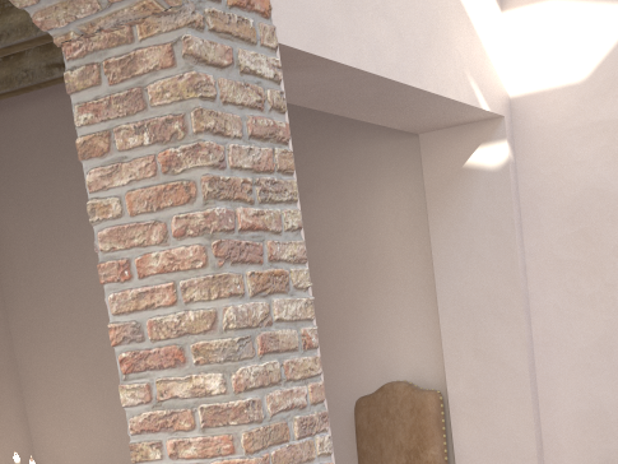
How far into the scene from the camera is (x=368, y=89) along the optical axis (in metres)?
4.22

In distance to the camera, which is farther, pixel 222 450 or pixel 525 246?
pixel 525 246

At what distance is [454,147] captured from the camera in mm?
5144

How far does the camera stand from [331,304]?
217 inches

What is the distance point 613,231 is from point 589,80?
59 centimetres

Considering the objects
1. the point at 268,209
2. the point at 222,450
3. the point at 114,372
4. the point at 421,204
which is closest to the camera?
the point at 222,450

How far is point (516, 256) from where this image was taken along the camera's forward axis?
4.99 m

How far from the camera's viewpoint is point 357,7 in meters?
3.95

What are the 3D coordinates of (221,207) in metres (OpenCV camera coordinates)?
(-0.22, -0.05, 3.06)

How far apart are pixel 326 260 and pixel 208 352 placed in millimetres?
2512

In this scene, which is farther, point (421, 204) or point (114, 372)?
point (114, 372)

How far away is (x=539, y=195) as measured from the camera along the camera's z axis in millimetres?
5045

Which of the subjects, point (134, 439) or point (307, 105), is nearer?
point (134, 439)

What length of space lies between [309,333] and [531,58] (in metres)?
2.19

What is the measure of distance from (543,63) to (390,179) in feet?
2.63

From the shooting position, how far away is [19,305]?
643 centimetres

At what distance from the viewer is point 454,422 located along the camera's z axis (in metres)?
5.10

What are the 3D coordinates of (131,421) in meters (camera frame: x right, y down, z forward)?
(-0.48, 0.49, 3.17)

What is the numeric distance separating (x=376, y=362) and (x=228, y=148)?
244 cm

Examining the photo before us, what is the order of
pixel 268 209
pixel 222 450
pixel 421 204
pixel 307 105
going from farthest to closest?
1. pixel 421 204
2. pixel 307 105
3. pixel 268 209
4. pixel 222 450

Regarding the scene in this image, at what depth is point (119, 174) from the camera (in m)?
3.18

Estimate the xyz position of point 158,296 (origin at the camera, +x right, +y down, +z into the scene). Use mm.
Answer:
(-389, 164, 3124)

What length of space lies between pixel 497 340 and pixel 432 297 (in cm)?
40
